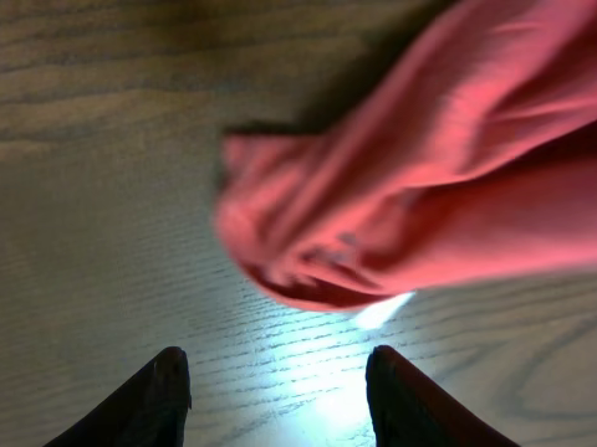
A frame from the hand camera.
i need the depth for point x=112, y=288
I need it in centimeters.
Somewhere near 22 cm.
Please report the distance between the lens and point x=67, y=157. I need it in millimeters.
Estimated at 199 mm.
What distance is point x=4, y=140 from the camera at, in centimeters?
It's roughly 19 cm from the lens.
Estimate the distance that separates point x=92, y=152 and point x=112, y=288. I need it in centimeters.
7 cm or so.
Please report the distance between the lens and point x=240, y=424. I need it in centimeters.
Maybe 24 cm.
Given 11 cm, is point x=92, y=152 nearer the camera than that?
No.
